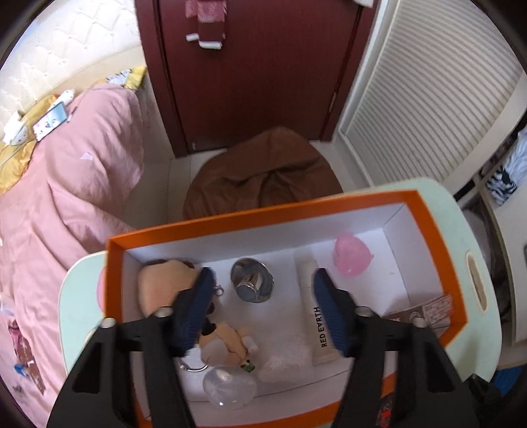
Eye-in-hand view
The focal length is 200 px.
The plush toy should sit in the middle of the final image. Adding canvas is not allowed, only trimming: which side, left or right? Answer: right
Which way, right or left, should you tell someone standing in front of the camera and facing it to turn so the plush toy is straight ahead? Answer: right
